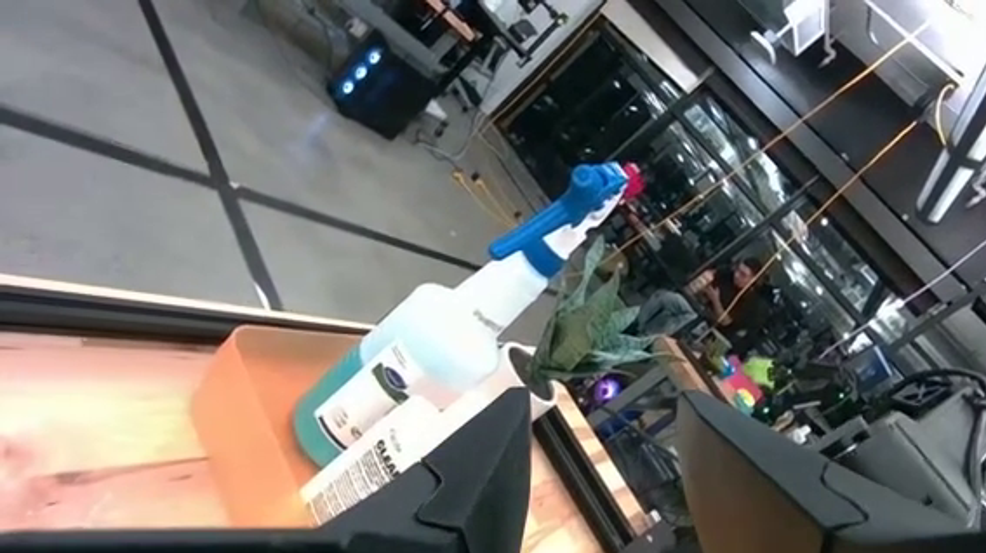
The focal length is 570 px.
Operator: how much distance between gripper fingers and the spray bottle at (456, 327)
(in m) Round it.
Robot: 0.30 m
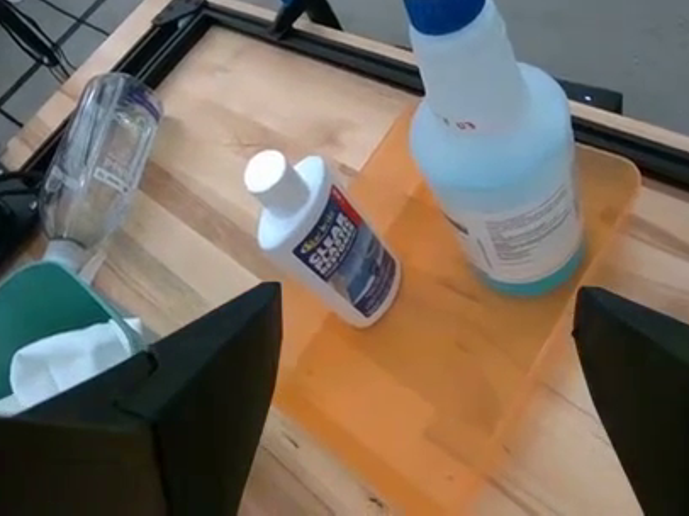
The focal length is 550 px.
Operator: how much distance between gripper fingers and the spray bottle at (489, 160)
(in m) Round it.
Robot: 0.18 m
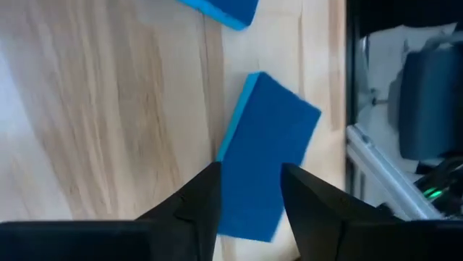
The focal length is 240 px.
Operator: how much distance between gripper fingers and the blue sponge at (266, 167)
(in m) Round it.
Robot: 0.04 m
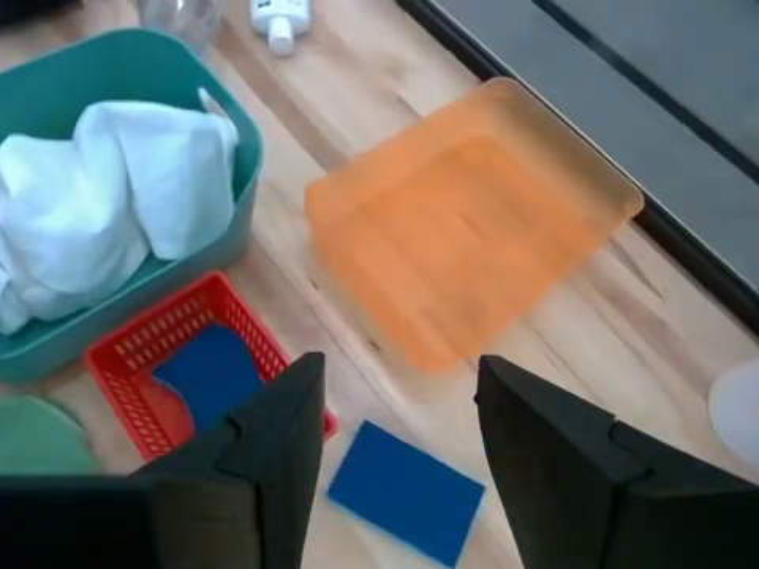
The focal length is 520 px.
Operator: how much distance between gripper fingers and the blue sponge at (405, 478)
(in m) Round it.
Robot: 0.31 m
